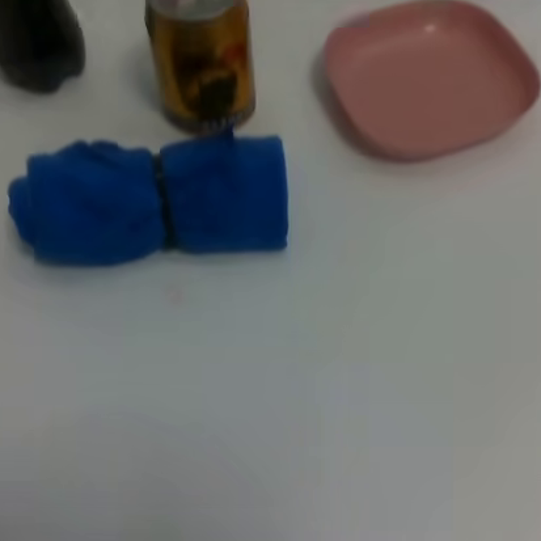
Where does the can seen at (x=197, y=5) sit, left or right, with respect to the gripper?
Should be left.
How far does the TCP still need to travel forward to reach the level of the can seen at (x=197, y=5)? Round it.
It's 40 cm.
